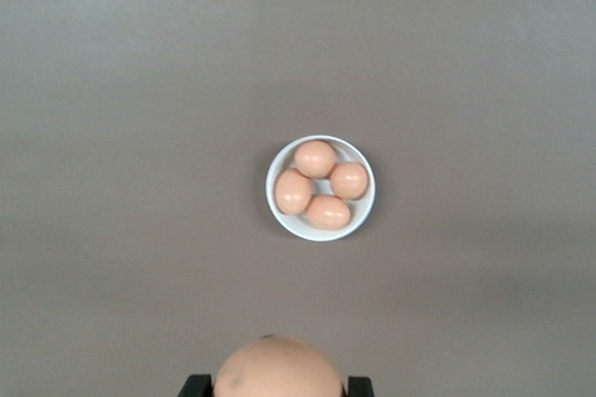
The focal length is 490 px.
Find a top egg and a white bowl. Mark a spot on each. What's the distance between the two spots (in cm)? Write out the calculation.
Top egg: at (314, 156), depth ≈ 52.6 cm
White bowl: at (298, 224), depth ≈ 56.1 cm
Gap across the image ≈ 7.5 cm
Depth gap = 56.1 - 52.6 = 3.5 cm
Distance = √(gap across the image² + depth gap²) = √(7.5² + 3.5²) = 8.3 cm
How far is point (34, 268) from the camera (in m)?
0.628
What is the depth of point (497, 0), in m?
0.527
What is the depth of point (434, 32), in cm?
53.8
